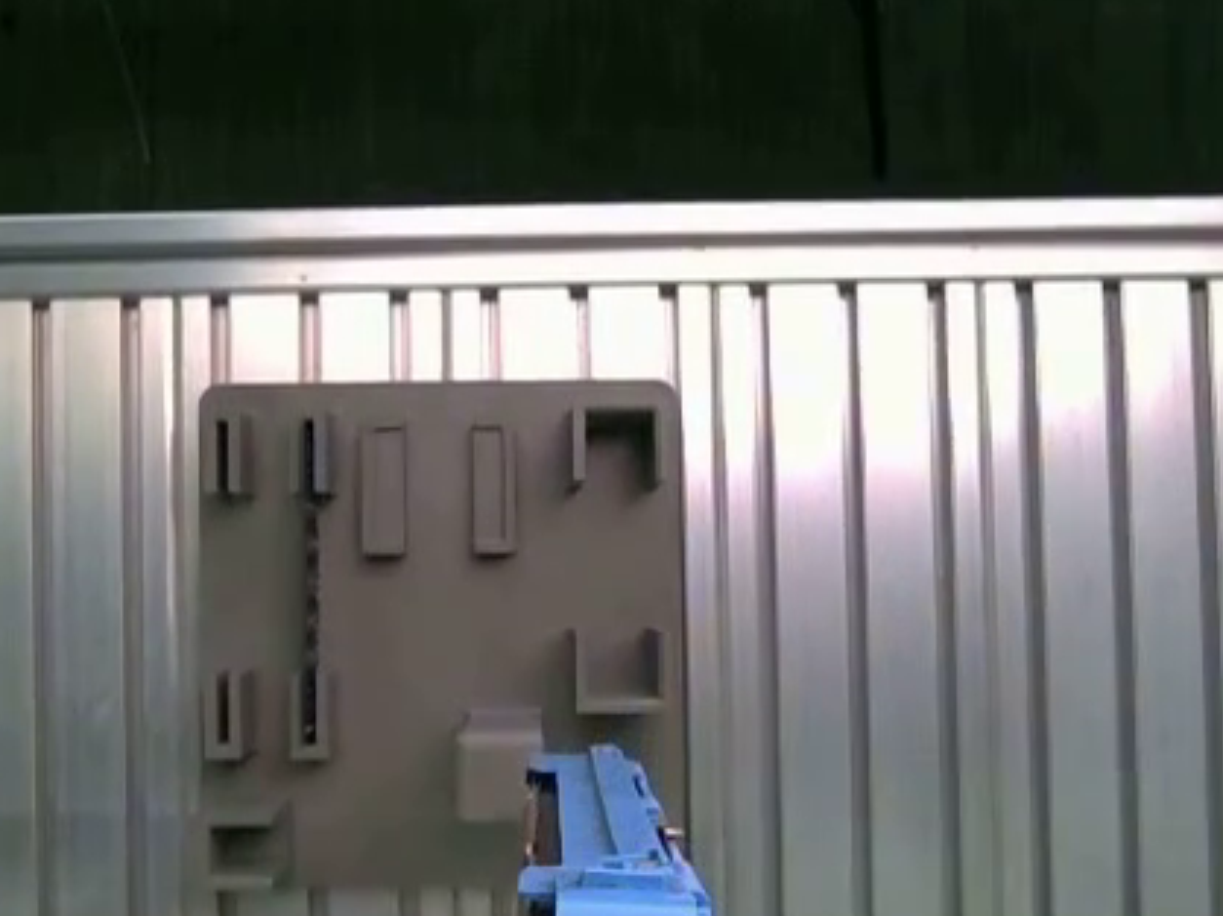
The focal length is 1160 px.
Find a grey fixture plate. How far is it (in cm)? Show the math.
Location: (440, 630)
Edges: (433, 384), (442, 887)
Size in pixels = sqrt((442 - 433)**2 + (887 - 384)**2) = 503 px
Physical size ~ 21.6 cm
Distance from the camera = focal length * physical size / size in pixels = 1160 * 21.6 / 503 = 49.8 cm
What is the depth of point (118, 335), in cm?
50.6
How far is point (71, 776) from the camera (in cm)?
50.1
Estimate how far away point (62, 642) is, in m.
0.503
